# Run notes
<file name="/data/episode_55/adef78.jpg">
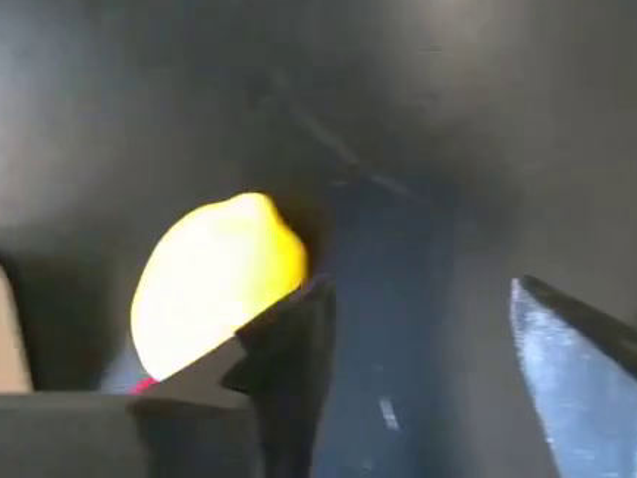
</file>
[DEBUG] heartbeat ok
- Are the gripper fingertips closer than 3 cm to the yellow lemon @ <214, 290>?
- no
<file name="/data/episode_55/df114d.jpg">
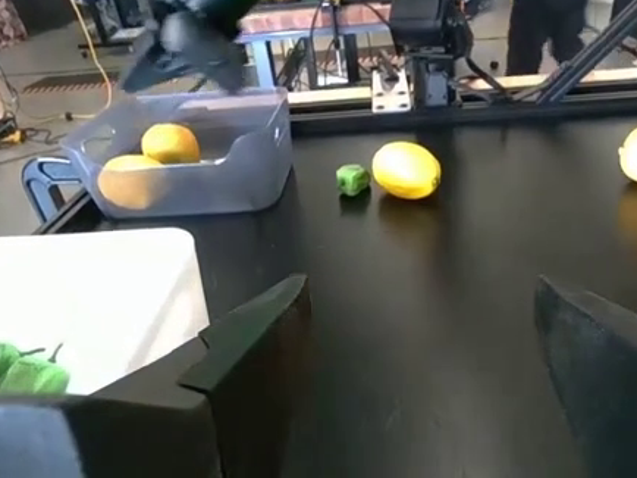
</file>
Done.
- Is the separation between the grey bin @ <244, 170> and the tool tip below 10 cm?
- no
